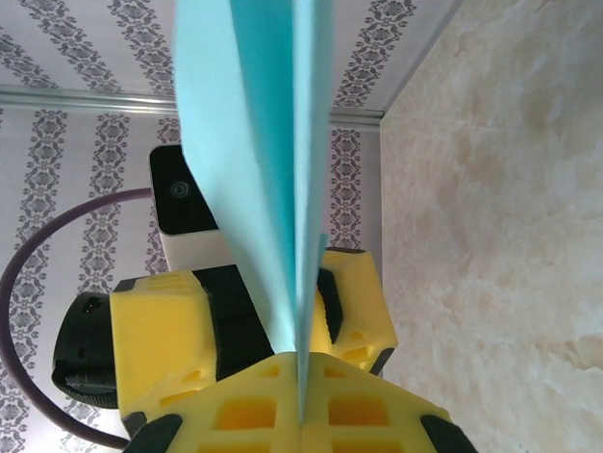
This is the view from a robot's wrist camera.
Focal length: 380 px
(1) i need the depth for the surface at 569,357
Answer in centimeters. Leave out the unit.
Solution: 30
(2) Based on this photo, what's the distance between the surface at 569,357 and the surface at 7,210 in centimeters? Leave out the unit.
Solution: 98
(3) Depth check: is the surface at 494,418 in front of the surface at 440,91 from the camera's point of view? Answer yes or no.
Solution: yes
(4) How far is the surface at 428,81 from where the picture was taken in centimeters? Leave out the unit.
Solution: 60
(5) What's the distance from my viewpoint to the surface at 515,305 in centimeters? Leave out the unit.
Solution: 37
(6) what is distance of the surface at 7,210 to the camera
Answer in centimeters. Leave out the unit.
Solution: 79
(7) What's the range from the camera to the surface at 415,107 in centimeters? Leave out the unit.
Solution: 65
